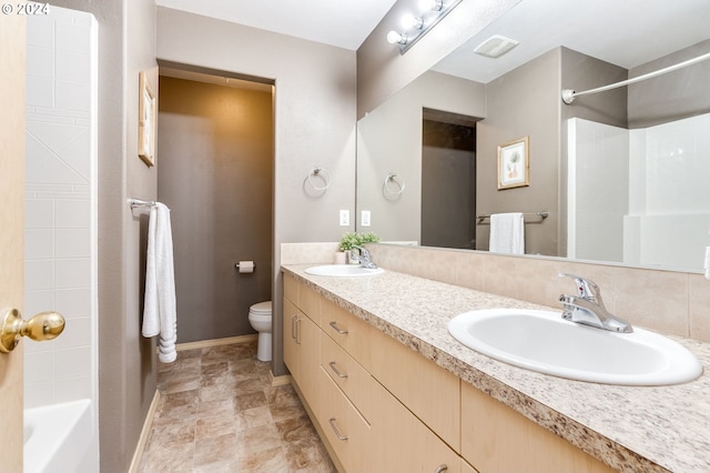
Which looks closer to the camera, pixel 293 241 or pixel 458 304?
pixel 458 304

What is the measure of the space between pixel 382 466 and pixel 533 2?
61.7 inches

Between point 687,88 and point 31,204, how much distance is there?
77.9 inches

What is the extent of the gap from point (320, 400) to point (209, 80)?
267 cm

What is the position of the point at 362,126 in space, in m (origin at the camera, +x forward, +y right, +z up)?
(2.27, 0.05, 0.79)

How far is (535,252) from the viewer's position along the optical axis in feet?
3.54

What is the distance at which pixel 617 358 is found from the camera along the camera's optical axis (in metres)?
0.71

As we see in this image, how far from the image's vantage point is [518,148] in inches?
45.3

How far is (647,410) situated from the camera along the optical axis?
0.43 meters

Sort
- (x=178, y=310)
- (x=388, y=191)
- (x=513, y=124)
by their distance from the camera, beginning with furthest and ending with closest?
1. (x=178, y=310)
2. (x=388, y=191)
3. (x=513, y=124)

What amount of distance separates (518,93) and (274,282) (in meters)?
1.71

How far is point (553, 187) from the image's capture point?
1.03 metres

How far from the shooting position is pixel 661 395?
18.3 inches

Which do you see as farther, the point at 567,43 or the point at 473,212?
the point at 473,212

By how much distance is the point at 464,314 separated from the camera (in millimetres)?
871

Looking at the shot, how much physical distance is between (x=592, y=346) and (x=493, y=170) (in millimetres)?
735

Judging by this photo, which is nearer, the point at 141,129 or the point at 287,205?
the point at 141,129

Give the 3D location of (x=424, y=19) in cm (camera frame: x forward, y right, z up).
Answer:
(164, 36, 113)

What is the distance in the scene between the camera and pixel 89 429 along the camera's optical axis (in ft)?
3.78

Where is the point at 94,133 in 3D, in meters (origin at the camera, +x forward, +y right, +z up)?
(1.20, -0.98, 0.39)

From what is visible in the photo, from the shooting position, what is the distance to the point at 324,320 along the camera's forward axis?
4.46 feet

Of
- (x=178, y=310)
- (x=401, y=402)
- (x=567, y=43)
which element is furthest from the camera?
(x=178, y=310)

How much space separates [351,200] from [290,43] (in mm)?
1135
